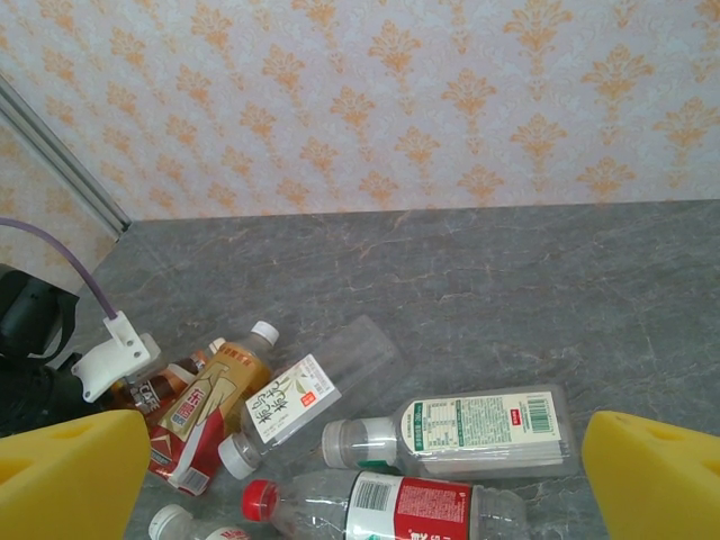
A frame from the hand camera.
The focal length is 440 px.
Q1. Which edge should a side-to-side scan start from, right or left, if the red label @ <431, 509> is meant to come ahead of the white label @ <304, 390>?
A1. right

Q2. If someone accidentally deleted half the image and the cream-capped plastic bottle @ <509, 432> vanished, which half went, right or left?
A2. right

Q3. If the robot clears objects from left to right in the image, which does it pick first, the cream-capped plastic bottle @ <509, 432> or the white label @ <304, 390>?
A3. the white label

